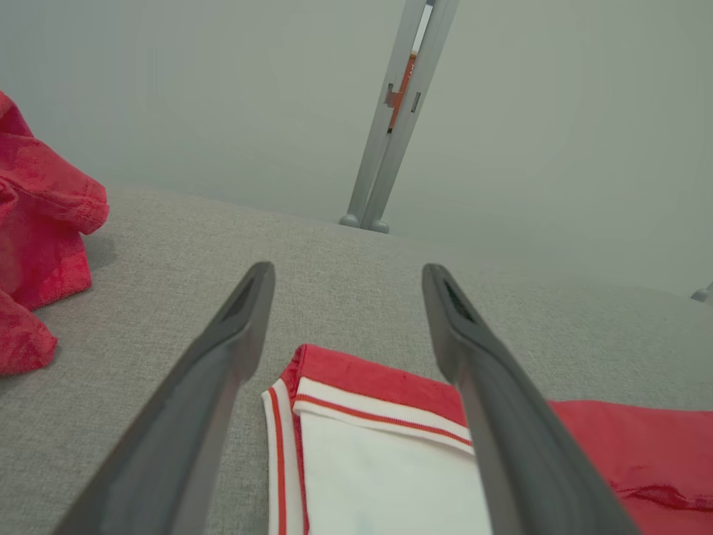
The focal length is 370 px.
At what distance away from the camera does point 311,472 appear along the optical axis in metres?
0.178

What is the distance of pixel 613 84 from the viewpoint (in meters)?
0.665

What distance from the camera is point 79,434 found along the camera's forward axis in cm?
16.9

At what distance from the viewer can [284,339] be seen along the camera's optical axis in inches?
9.94

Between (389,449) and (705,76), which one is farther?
(705,76)

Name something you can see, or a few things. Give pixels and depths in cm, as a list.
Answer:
- garment (373, 468): 18.7 cm

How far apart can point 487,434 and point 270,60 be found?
2.153ft

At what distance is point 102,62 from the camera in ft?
1.791

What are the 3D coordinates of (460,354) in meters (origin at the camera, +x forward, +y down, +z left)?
(0.080, 0.019, -0.023)

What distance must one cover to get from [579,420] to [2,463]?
333 mm

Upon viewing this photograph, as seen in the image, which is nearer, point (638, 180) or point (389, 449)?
point (389, 449)

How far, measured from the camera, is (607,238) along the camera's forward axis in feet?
2.862

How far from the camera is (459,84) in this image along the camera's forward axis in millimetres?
637

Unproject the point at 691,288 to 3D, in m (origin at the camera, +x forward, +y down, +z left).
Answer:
(1.003, 0.058, -0.910)

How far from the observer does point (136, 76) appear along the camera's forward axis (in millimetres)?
565

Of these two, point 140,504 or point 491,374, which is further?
point 491,374

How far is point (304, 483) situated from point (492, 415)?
0.143 m

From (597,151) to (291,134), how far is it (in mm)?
612
